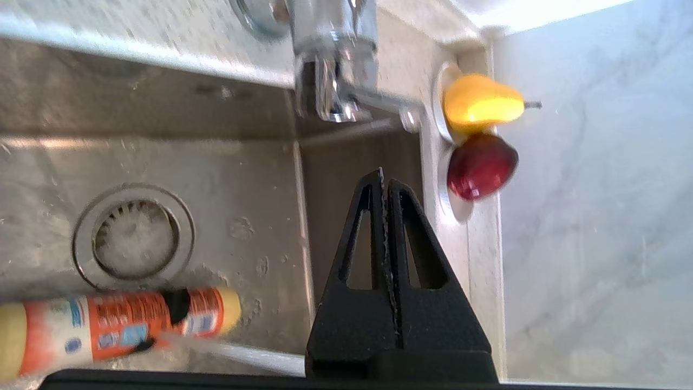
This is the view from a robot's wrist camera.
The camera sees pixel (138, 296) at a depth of 0.34 meters.
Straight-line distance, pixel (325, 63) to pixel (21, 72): 0.15 meters.
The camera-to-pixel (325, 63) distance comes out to 0.18 meters.
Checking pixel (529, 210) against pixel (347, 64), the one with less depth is pixel (347, 64).
